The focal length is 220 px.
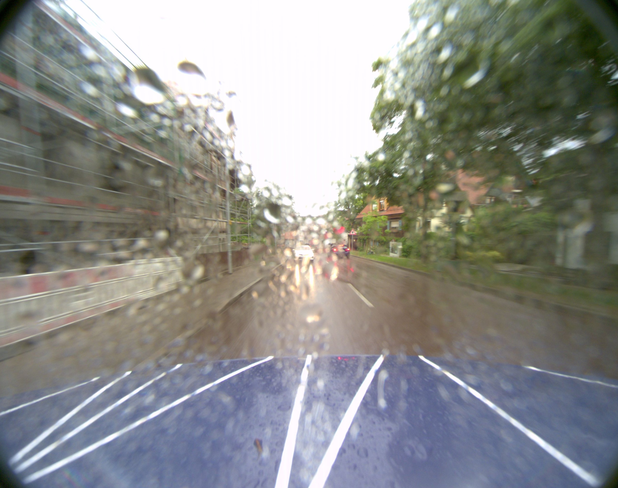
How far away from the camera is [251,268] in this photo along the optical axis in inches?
536

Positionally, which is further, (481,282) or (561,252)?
(561,252)

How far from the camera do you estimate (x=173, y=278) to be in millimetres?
6658

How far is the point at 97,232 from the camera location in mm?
8017

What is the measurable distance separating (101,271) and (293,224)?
28.2m

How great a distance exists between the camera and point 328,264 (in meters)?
15.9

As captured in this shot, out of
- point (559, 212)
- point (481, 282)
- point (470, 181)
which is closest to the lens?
point (559, 212)

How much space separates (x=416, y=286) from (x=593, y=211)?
22.2ft

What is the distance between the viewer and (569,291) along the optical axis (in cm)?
545

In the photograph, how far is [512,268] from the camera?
13.2 metres

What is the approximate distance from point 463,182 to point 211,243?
36.8 metres

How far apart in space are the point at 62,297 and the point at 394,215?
90.5 ft

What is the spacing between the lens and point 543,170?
26.9ft

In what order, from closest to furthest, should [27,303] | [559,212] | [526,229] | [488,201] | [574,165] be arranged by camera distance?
[27,303] < [559,212] < [574,165] < [526,229] < [488,201]

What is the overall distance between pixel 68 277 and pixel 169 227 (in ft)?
12.5

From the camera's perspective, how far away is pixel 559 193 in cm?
575

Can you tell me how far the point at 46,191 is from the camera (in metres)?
6.34

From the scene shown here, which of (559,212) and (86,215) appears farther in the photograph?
(86,215)

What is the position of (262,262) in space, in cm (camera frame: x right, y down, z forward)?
(-385, 135, 1758)

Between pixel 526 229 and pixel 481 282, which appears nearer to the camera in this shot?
pixel 481 282

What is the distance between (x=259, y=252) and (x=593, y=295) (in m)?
16.0

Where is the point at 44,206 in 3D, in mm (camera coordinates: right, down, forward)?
(-6452, -963, 5270)

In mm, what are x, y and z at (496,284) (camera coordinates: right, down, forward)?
(5706, 1152, 6633)
